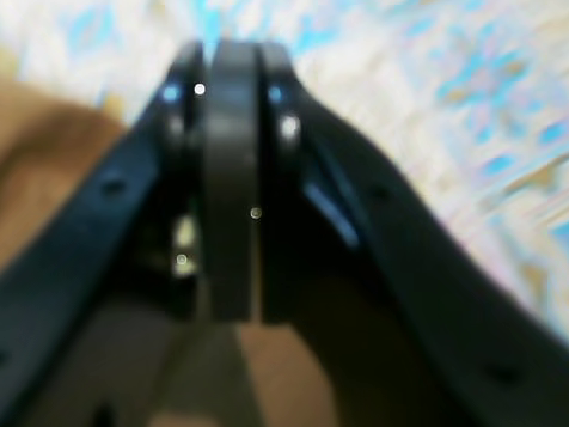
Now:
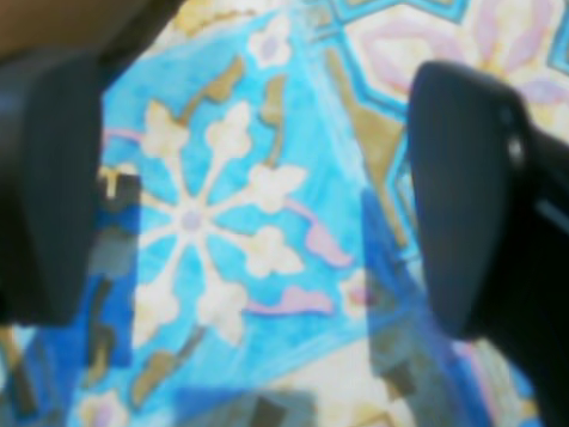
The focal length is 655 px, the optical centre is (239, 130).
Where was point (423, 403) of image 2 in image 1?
out of view
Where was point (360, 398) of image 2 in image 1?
out of view
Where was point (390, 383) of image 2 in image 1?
out of view
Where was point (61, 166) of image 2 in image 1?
on the gripper
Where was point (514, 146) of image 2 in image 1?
on the gripper
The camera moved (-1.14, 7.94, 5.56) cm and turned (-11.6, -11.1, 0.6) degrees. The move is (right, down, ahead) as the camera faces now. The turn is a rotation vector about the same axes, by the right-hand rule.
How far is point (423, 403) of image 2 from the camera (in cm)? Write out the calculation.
Same point in image 1: out of view, so can't triangulate
Depth ≈ 16.0 cm
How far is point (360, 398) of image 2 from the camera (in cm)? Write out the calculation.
Same point in image 1: out of view, so can't triangulate
Depth ≈ 15.9 cm
